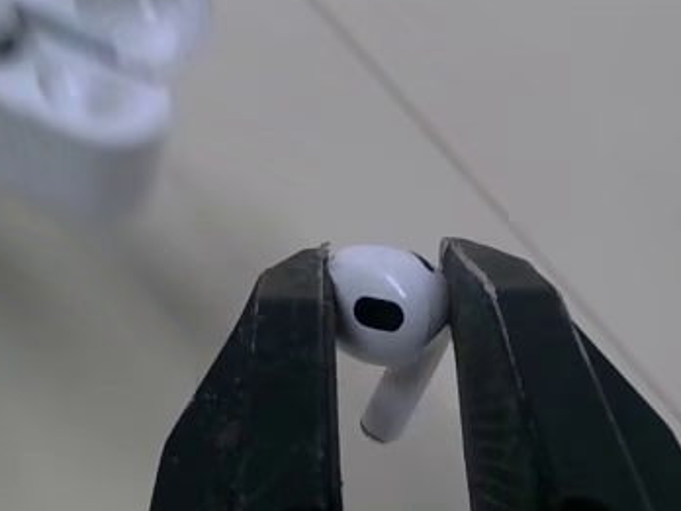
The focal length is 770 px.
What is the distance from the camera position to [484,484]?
0.076 meters

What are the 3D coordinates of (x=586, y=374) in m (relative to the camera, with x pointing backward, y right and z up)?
(-0.070, 0.022, -0.011)

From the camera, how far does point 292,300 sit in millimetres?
81

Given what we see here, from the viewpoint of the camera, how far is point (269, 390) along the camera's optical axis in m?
0.069

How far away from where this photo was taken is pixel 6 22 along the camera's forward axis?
0.492 feet

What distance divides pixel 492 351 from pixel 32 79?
114 millimetres

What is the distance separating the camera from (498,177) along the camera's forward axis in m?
0.311

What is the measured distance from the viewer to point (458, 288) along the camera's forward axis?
9.1 cm

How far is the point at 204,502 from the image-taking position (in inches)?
2.47

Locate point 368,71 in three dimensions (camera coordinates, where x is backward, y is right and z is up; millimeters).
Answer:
(-335, 12, 81)

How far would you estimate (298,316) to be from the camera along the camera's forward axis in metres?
0.078

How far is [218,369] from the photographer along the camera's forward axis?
75mm

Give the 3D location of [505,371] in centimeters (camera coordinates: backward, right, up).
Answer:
(-7.2, 1.5, -1.1)
